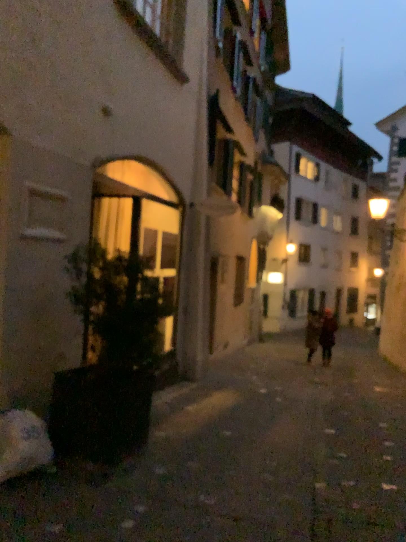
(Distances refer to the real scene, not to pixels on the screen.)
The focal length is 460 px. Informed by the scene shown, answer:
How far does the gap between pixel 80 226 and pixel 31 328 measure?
1.00 m

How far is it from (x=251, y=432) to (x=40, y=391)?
80.9 inches

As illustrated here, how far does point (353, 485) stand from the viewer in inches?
134

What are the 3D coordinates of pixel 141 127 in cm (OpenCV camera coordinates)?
(-64, -146, 484)

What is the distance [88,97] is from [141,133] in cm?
95

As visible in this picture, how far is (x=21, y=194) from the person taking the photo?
3.19 metres

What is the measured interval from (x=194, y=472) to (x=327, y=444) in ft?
5.22

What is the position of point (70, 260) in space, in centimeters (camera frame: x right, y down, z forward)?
(-108, -4, 375)

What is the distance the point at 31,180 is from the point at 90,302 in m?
1.02

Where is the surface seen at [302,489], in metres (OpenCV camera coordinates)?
(0.72, 1.61, 3.29)

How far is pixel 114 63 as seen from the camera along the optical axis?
4328 millimetres

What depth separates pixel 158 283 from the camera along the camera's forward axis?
3.89 meters

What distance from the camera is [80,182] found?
3.95m

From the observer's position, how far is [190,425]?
4426mm

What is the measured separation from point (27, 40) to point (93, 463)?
9.83 feet

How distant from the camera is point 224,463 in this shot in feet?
11.8

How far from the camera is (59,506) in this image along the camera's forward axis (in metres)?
2.69

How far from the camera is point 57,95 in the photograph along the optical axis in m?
3.52
